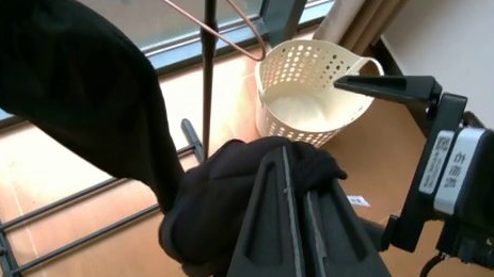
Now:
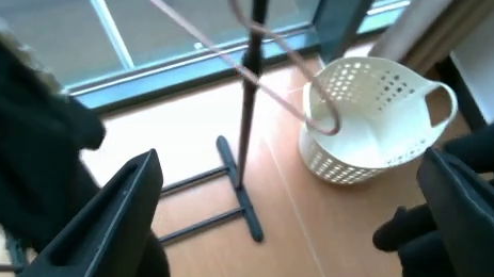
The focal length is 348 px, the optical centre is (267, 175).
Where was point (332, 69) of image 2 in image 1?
[279, 52]
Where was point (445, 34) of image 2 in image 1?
[372, 18]
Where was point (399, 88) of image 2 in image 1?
[338, 66]
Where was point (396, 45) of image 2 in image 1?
[332, 30]
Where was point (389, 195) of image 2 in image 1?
[339, 162]
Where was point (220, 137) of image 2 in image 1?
[184, 120]
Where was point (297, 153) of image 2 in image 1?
[255, 131]
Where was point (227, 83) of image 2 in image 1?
[187, 72]
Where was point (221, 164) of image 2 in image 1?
[187, 144]
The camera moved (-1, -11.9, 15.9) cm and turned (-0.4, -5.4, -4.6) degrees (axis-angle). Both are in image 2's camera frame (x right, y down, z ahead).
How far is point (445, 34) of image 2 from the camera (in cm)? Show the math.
In image 1: (372, 18)
Lens distortion: small
Without the rotation = (372, 18) rotated by (0.4, 5.4, 4.6) degrees = (422, 20)
Shift in x = 422 − 445 = -23 px
Pixels from centre = 422 − 267 = 155 px
Depth = (focal length × move right − pixels from centre × move ahead) / shift = (348 × (-1) − 155 × 15.9) / (-23) = (-348 − 2464.5) / (-23) = -2812.5 / (-23) = 122.3 cm
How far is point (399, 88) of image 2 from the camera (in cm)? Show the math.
In image 1: (338, 66)
Lens distortion: small
Without the rotation = (338, 66) rotated by (0.4, 5.4, 4.6) degrees = (382, 68)
Shift in y = 68 − 88 = -20 px
Pixels from centre = 68 − 175 = -107 px
Depth = (focal length × move down − pixels from centre × move ahead) / shift = (348 × (-11.9) − (-107) × 15.9) / (-20) = (-4141.2 − (-1701.3)) / (-20) = -2439.9 / (-20) = 122.0 cm
